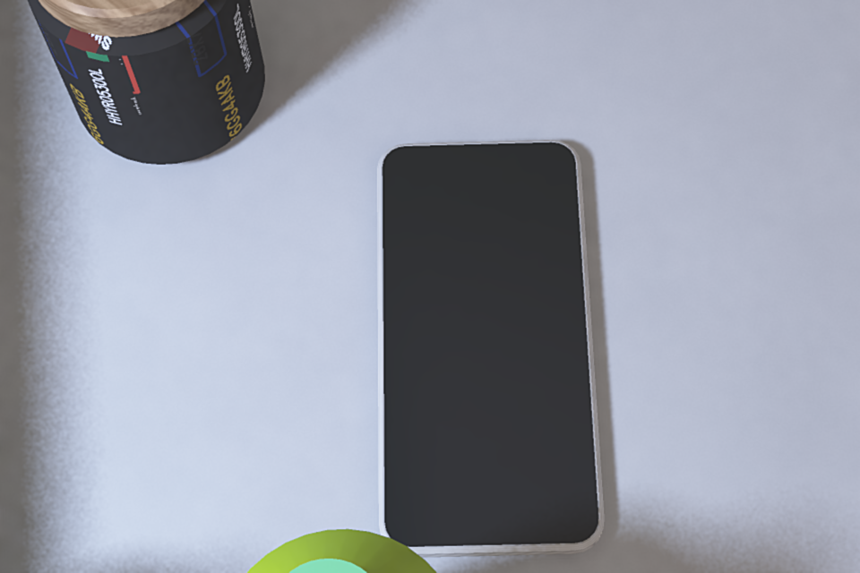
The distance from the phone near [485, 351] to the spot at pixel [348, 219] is 7.7 centimetres.
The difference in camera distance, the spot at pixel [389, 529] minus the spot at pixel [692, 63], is -8.3 centimetres.
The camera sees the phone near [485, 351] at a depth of 55.0 centimetres.
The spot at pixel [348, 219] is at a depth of 58.2 centimetres.
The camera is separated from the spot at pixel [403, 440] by 53.6 centimetres.
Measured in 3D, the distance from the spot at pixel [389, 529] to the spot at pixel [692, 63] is 22.3 centimetres.
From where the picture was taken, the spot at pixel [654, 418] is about 54.7 centimetres away.
